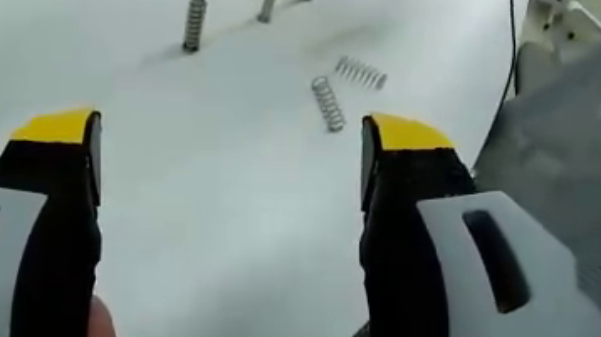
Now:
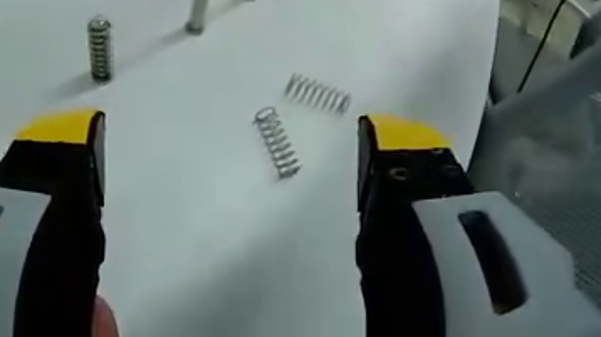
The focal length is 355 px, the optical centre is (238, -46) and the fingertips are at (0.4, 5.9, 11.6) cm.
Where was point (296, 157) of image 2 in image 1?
[343, 118]
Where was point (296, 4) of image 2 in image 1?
[346, 4]
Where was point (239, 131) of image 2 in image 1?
[297, 98]
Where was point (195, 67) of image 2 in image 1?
[262, 49]
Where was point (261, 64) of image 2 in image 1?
[315, 49]
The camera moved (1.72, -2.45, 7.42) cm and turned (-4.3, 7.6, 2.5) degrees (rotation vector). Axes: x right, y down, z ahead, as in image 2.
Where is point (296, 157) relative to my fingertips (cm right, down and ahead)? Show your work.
Match in image 1: (343, 118)
Lens distortion: too large to triangulate
Estimated depth ≈ 21.2 cm
Right of the camera ≈ 4.0 cm
Down from the camera ≈ 13.8 cm
Offset = (right, down, depth) − fingertips = (4.0, 13.8, 21.2) − (0.4, 5.9, 11.6) = (3.6, 7.9, 9.6) cm
Is that point where the fingertips would close? no
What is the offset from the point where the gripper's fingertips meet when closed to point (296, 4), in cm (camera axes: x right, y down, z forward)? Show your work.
Match in image 1: (346, 4)
Lens distortion: too large to triangulate
Estimated depth ≈ 35.5 cm
Right of the camera = (x − centre x) × depth / focal length = (296 − 238) × 35.5 / 355 = 5.8 cm
Down from the camera = (y − centre y) × depth / focal length = (4 − (-46)) × 35.5 / 355 = 5.0 cm
Offset = (right, down, depth) − fingertips = (5.8, 5.0, 35.5) − (0.4, 5.9, 11.6) = (5.4, -0.9, 23.9) cm
Is that point where the fingertips would close? no
